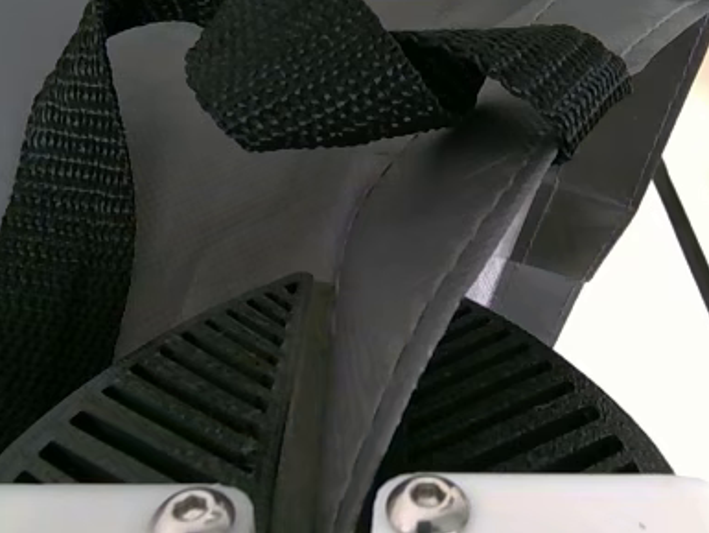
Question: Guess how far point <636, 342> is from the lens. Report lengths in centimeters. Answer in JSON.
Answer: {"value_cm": 44.9}

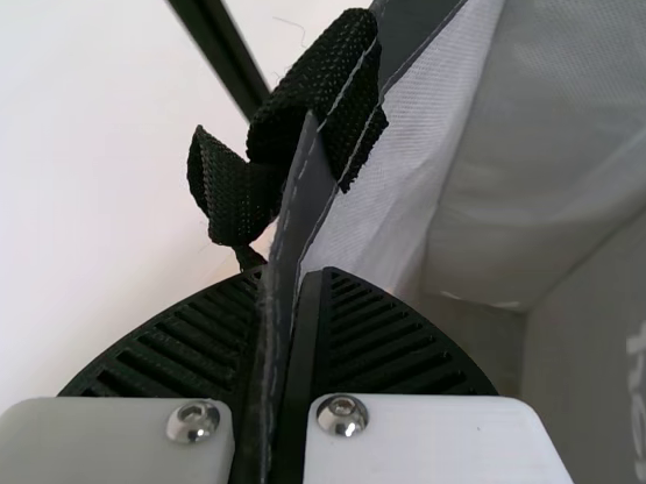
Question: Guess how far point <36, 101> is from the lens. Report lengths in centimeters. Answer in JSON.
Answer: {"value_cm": 32.5}

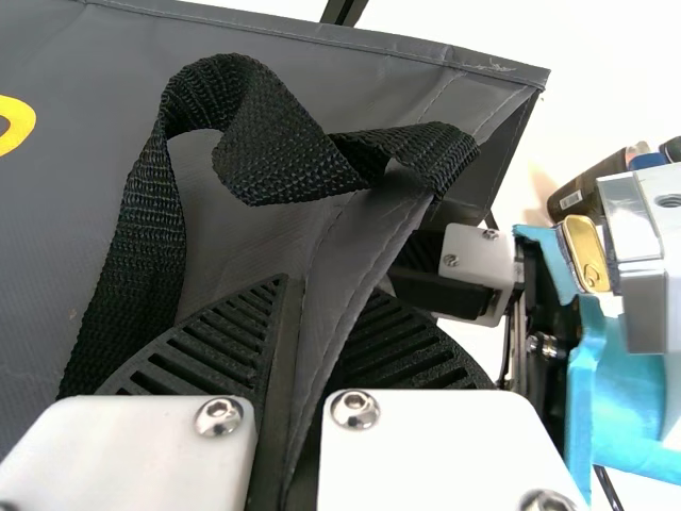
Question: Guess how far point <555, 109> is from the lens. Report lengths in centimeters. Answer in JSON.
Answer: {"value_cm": 66.7}

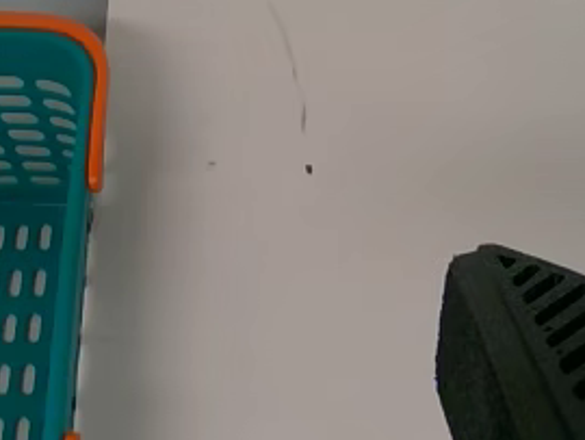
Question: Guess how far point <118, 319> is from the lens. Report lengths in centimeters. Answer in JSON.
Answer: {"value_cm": 46.9}

